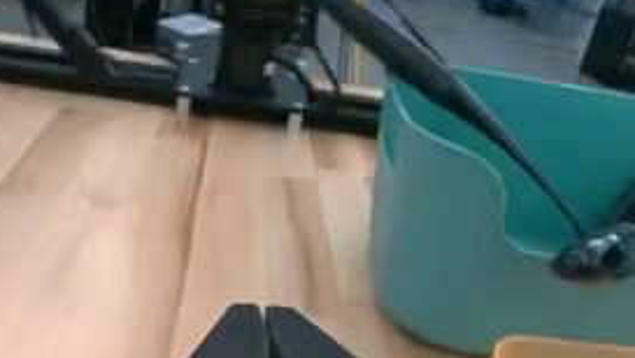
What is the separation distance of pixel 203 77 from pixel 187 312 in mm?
386

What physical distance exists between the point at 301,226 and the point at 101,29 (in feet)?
2.537

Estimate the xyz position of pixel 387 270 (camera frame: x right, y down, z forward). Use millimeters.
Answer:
(37, 52, 433)

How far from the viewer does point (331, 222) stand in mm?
553

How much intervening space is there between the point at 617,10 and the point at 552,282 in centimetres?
572.4

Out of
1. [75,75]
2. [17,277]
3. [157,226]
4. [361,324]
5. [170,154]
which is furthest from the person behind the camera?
[75,75]

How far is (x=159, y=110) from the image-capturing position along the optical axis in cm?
70.8

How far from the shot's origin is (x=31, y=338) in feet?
1.159

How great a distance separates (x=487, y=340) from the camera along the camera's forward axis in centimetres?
41.2

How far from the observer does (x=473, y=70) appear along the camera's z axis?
20.90 inches

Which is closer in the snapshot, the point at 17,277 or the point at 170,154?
the point at 17,277

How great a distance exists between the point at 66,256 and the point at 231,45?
0.338m

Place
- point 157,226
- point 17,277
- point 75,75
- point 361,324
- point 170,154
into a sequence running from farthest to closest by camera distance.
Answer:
point 75,75, point 170,154, point 157,226, point 361,324, point 17,277

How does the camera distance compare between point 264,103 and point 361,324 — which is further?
point 264,103

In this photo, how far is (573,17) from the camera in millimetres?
6722

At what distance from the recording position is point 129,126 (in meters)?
0.652

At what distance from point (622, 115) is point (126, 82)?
1.394ft

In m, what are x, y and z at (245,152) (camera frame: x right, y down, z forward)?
(-0.065, -0.023, 0.651)

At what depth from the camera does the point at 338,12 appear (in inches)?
19.18

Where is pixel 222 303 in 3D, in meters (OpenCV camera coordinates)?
(-0.055, 0.070, 0.421)

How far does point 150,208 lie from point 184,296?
113 millimetres

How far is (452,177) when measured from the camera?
0.376 m
